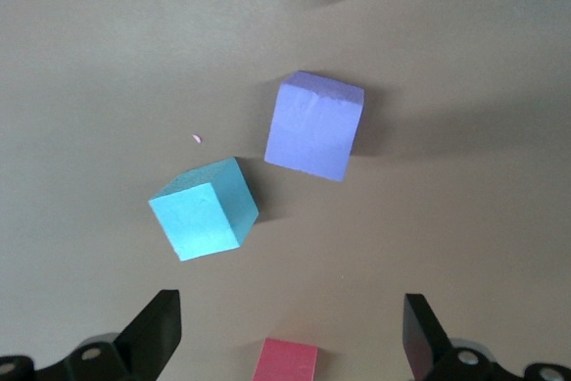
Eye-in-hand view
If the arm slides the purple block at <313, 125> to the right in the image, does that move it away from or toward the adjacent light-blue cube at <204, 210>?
away from

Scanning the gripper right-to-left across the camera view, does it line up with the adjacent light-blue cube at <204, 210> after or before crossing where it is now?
after

